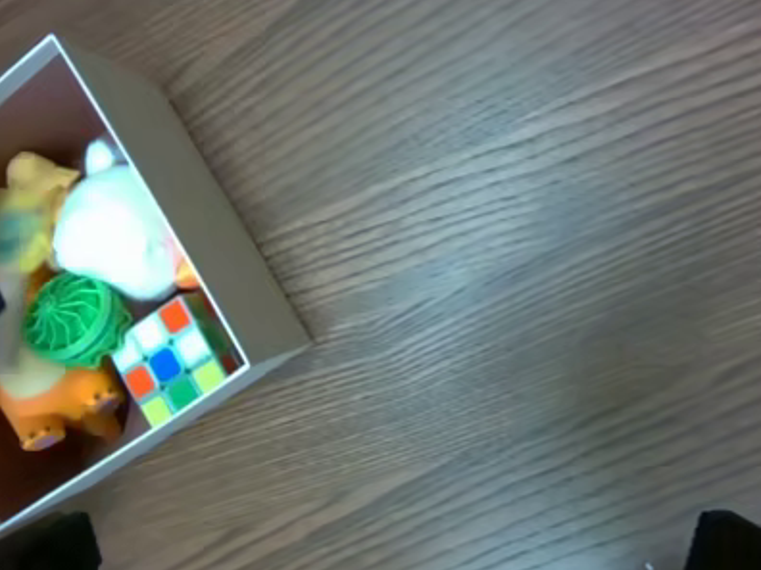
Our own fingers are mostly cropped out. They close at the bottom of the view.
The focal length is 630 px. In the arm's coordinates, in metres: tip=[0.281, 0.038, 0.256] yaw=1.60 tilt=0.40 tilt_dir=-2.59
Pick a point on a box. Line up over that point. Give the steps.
Box: pixel (66, 98)
Going straight down, the gripper lands at: (480, 339)
Offset right in the picture ≈ -0.226 m
Offset up in the picture ≈ 0.133 m
Picture right, in the arm's axes = (cos(yaw), sin(yaw)) = (cos(1.60), sin(1.60)) = (-0.029, 1.000)
Picture up, in the arm's axes = (-sin(yaw), cos(yaw)) = (-1.000, -0.029)
Move = offset right × picture right + offset up × picture up = -0.226 × (-0.029, 1.000) + 0.133 × (-1.000, -0.029) = (-0.126, -0.230) m
Target = tip + move = (0.281, 0.038) + (-0.126, -0.230) = (0.155, -0.192) m
Length of the move = √((-0.126)² + (-0.230)²) = 0.262 m
Lined up before the move (within 0.02 m)? 0.262 ≥ 0.02, so no
